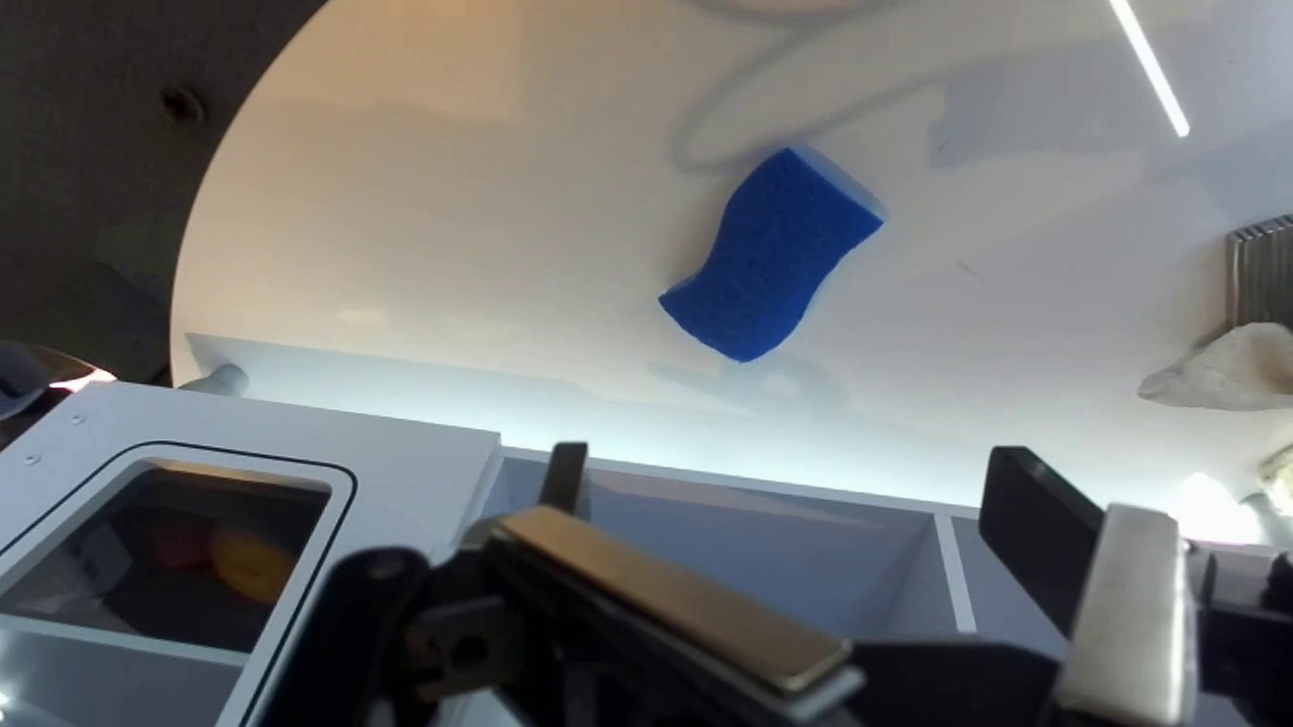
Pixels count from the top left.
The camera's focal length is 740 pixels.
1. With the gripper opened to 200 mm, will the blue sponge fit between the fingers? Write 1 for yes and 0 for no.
1
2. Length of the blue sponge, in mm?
121 mm
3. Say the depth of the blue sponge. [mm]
392 mm
